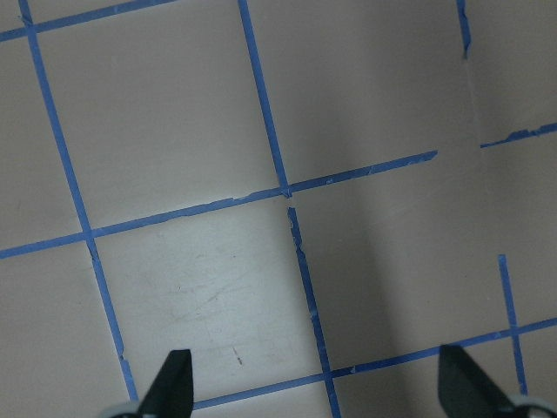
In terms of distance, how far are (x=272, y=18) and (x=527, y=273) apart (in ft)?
1.425

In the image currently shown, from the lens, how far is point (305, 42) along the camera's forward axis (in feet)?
1.507

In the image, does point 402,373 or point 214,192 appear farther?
point 402,373

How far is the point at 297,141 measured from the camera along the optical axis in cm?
47.5

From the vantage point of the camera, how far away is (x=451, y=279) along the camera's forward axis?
1.652ft

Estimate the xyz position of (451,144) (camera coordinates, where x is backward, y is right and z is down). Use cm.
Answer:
(-48.1, 19.6, -7.6)

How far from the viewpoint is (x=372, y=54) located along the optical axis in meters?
0.463

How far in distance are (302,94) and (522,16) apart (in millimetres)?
266

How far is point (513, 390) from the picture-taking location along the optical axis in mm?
524

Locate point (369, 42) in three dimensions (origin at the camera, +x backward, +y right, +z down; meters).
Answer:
(-0.461, 0.095, -0.189)

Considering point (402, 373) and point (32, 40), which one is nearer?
point (32, 40)

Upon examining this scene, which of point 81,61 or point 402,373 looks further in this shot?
point 402,373

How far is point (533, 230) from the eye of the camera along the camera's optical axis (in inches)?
19.62

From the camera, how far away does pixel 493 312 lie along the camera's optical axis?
511mm

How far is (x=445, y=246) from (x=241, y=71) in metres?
0.320

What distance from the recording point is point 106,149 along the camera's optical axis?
470 mm

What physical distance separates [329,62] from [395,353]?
0.364 m

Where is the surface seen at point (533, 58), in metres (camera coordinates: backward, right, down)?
(-0.469, 0.287, -0.174)

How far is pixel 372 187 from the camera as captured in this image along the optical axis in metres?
0.485

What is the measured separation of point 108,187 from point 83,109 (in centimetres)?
9.2

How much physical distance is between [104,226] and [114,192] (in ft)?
0.144
